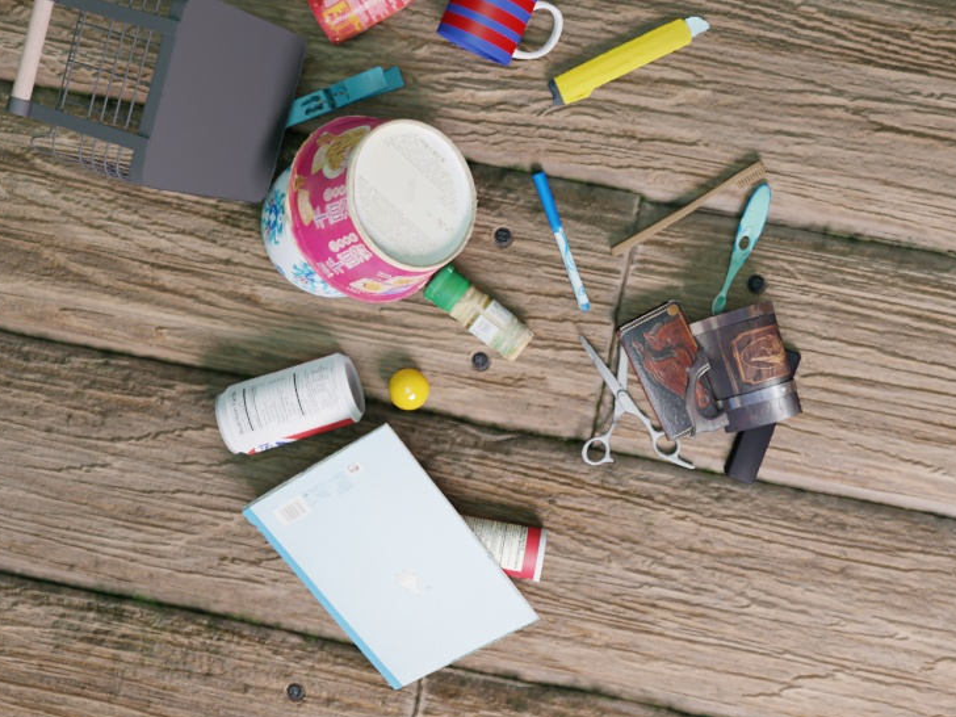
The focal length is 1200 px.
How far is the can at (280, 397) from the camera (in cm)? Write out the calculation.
Edges: (218, 426), (361, 383)
Actual span ≈ 14.6 cm
Span in pixels = √((361 − 218)² + (426 − 383)²) = 149 px
Distance from the camera = focal length × actual span ÷ span in pixels = 1200 × 14.6 ÷ 149 = 117.6 cm
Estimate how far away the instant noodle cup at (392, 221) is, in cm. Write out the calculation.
Edges: (287, 209), (476, 209)
Actual span ≈ 17.3 cm
Span in pixels = 476 − 287 = 189 px
Distance from the camera = focal length × actual span ÷ span in pixels = 1200 × 17.3 ÷ 189 = 109.8 cm
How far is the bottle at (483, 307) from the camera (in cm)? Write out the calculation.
Edges: (433, 276), (526, 348)
Actual span ≈ 11.4 cm
Span in pixels = √((526 − 433)² + (348 − 276)²) = 118 px
Distance from the camera = focal length × actual span ÷ span in pixels = 1200 × 11.4 ÷ 118 = 115.9 cm
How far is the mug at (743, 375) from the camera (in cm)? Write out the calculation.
Edges: (744, 307), (744, 431)
Actual span ≈ 11.6 cm
Span in pixels = 431 − 307 = 124 px
Distance from the camera = focal length × actual span ÷ span in pixels = 1200 × 11.6 ÷ 124 = 112.3 cm
